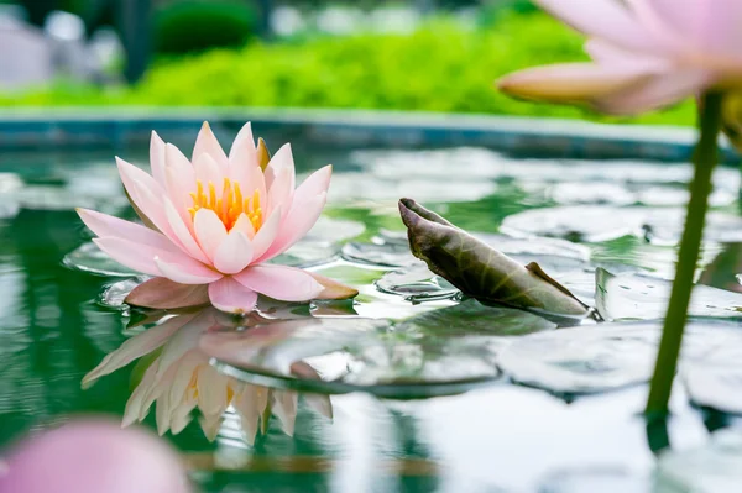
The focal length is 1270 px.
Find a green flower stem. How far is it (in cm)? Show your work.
Location: (688, 253)
Endpoints: (656, 417), (717, 93)
Size in pixels = sqrt((717 - 656)**2 + (417 - 93)**2) = 330 px
True size ~ 13.0 cm
Distance = focal length * true size / size in pixels = 1270 * 13.0 / 330 = 50.0 cm
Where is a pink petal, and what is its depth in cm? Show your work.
Location: (571, 80)
Endpoints: (498, 87), (648, 75)
Size in pixels = sqrt((648 - 498)**2 + (87 - 75)**2) = 150 px
True size ~ 5.8 cm
Distance = focal length * true size / size in pixels = 1270 * 5.8 / 150 = 49.1 cm
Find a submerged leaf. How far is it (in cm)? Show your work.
Location: (481, 266)
Endpoints: (400, 211), (583, 315)
Size in pixels = sqrt((583 - 400)**2 + (315 - 211)**2) = 210 px
True size ~ 11.4 cm
Distance = focal length * true size / size in pixels = 1270 * 11.4 / 210 = 68.9 cm
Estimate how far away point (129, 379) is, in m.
0.604
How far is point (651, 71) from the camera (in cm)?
49.0
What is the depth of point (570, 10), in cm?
49.3
